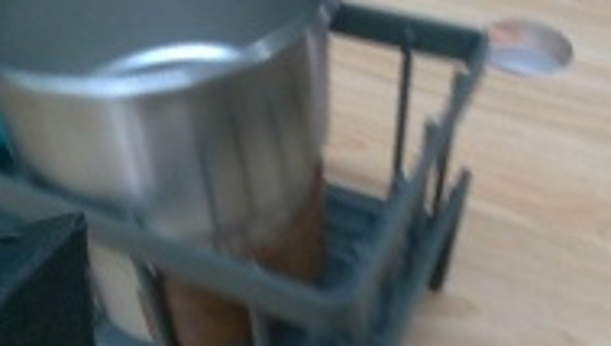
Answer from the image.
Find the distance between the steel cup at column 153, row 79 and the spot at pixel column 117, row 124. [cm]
1.2 centimetres.

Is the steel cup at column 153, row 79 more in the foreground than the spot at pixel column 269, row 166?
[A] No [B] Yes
B

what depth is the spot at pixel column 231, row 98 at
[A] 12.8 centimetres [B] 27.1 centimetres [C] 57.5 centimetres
A

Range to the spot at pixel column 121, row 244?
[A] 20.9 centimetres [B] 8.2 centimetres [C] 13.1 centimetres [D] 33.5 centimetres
C

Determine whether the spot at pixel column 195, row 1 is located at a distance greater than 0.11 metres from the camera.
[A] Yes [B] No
A

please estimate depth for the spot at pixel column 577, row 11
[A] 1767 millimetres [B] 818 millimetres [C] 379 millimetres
C

